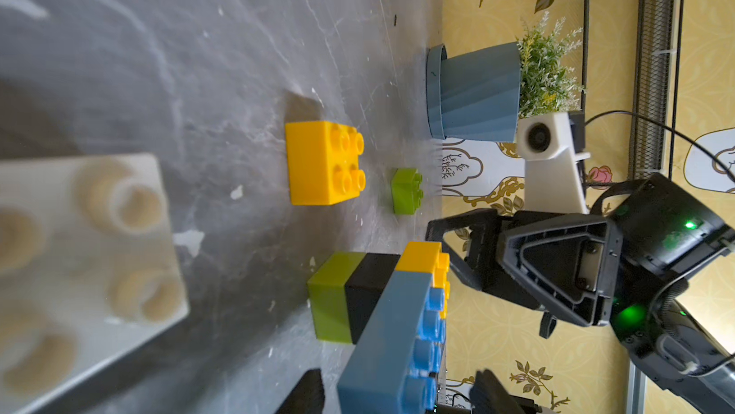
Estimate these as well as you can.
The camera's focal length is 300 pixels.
In image coordinates where y increases downward, which object has the smaller y value: the green brick seen at (327, 282) or the yellow square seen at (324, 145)?
The yellow square
Rebuilding this photo as paper cutout layers, should the blue brick seen at (387, 388) be placed behind the green brick seen at (327, 282)?
No
